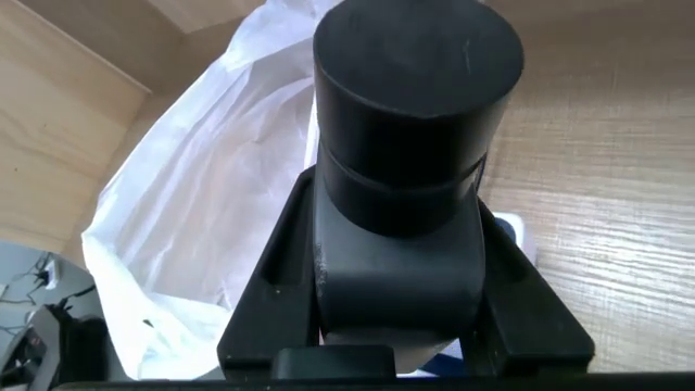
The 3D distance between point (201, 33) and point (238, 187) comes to 42.6 centimeters.
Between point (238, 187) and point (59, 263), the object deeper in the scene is point (59, 263).
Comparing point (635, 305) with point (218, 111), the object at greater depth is point (218, 111).
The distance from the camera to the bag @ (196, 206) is 39.9 centimeters.
